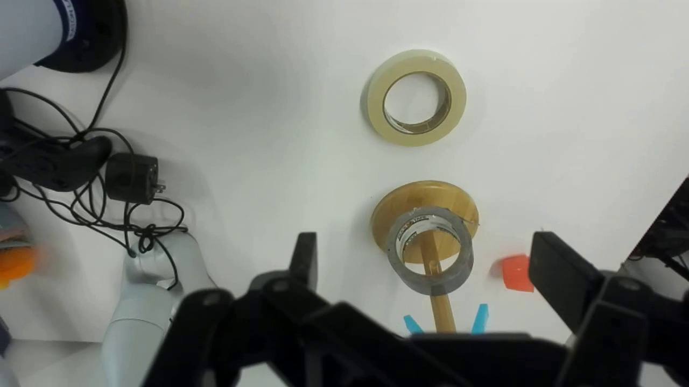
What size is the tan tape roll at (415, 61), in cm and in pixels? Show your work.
Physical span ≈ 11.7 cm
Opposite edges: (367, 97), (465, 97)
Span in pixels = 465 - 367 = 98 px
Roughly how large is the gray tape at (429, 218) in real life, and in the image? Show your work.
Physical span ≈ 10.9 cm
Opposite edges: (411, 211), (451, 291)
Span in pixels = sqrt((451 - 411)^2 + (291 - 211)^2) = 89 px
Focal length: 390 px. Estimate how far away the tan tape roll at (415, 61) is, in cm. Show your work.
Distance = focal length * physical span / span in pixels = 390 * 11.7 / 98 = 46.6 cm
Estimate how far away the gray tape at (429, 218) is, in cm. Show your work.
Distance = focal length * physical span / span in pixels = 390 * 10.9 / 89 = 47.8 cm
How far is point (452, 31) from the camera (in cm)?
44.6
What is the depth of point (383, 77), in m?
0.457
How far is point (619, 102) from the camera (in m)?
0.498
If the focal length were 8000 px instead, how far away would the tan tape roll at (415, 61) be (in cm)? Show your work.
Distance = focal length * physical span / span in pixels = 8000 * 11.7 / 98 = 955.1 cm
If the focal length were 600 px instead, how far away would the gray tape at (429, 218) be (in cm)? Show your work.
Distance = focal length * physical span / span in pixels = 600 * 10.9 / 89 = 73.5 cm
